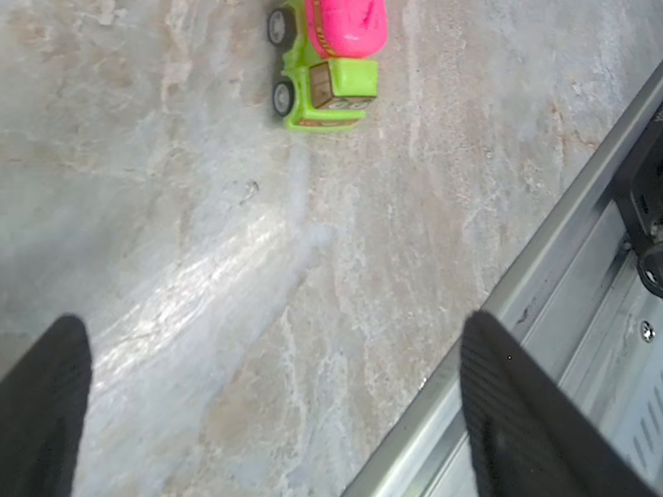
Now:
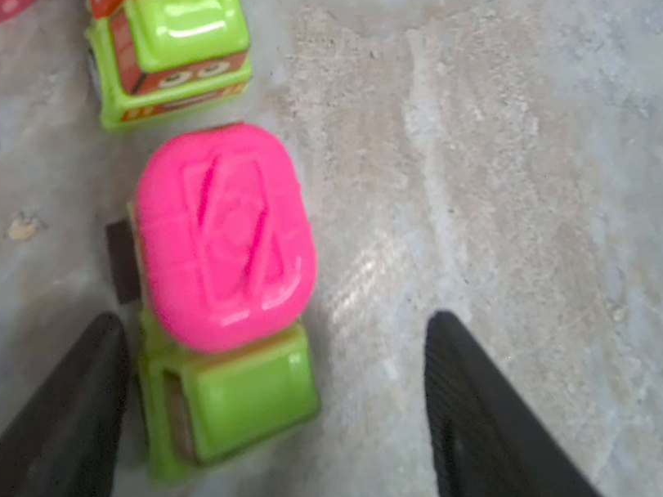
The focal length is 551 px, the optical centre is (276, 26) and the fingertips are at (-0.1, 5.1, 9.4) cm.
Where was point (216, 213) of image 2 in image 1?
out of view
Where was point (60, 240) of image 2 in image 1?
[247, 12]
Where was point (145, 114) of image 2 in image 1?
out of view
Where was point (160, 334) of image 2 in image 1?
[312, 48]
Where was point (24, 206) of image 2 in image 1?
out of view
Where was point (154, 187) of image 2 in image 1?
out of view
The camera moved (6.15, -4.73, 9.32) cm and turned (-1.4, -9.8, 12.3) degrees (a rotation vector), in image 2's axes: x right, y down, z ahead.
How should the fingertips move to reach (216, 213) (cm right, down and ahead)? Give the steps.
Match in image 1: out of view, so can't triangulate
Estimated depth ≈ 8.0 cm
Right of the camera ≈ -0.9 cm
Down from the camera ≈ 2.5 cm
Offset = (right, down, depth) - fingertips = (-0.9, 2.5, 8.0) - (-0.1, 5.1, 9.4) = (-0.8, -2.6, -1.4) cm
Would closing now pinch that exact spot? no
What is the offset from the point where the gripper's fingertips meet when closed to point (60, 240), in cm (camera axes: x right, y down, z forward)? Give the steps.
Match in image 1: (247, 12)
Lens distortion: small
Without the rotation = (247, 12) rotated by (1.4, 9.8, -12.3) degrees = (337, -5)
Disparity in x = 337 - 60 = 277 px
Pixels from centre = 337 - 276 = 61 px
Depth = (focal length · move right - pixels from centre · move ahead) / disparity = (551 · 6.15 - 61 · 9.32) / 277 = (3388.65 - 568.52) / 277 = 2820.13 / 277 = 10.2 cm
Right of the camera ≈ -4.0 cm
Down from the camera ≈ 3.7 cm
Offset = (right, down, depth) - fingertips = (-4.0, 3.7, 10.2) - (-0.1, 5.1, 9.4) = (-3.9, -1.4, 0.8) cm
Would closing now pinch that exact spot? maybe
